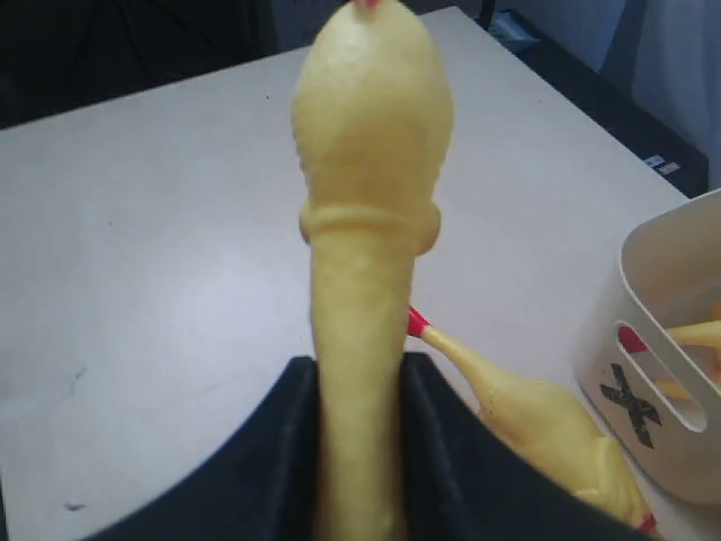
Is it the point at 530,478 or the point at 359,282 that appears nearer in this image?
the point at 530,478

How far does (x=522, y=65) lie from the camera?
773 millimetres

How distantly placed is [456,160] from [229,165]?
26.6 centimetres

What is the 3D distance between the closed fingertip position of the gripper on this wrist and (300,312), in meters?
0.40

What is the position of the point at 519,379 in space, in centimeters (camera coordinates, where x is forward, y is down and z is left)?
(38.9, 9.2, -11.2)

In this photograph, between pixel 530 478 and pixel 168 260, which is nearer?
pixel 530 478

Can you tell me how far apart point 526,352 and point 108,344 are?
372mm

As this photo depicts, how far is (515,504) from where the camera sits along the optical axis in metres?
0.07

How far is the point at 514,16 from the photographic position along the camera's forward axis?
47.67 inches

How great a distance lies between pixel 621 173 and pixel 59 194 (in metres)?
0.63

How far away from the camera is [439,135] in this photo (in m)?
0.12

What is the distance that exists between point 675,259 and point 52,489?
0.52 meters

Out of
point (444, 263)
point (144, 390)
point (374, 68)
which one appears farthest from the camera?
point (444, 263)

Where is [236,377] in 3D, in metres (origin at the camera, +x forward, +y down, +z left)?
(0.478, 0.112, 0.106)

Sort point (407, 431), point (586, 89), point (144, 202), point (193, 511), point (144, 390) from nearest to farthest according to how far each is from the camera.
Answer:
point (193, 511), point (407, 431), point (144, 390), point (144, 202), point (586, 89)

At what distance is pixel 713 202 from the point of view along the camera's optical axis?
0.42 m

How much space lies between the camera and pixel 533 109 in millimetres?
710

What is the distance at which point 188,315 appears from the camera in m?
0.52

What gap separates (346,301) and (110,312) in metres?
0.47

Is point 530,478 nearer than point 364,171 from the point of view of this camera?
Yes

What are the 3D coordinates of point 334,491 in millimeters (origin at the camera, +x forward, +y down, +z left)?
(69, 30, 3)

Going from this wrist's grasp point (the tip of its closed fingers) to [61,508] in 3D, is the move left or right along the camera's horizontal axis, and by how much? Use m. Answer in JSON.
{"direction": "left", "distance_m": 0.219}

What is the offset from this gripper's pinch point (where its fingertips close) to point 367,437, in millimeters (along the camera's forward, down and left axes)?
(-24, 1, -2)

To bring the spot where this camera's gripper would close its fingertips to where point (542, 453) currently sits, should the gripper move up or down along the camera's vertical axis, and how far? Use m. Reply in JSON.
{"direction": "down", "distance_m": 0.104}

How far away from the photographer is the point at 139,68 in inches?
60.67

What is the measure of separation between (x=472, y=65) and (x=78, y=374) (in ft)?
2.01

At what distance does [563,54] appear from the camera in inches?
44.03
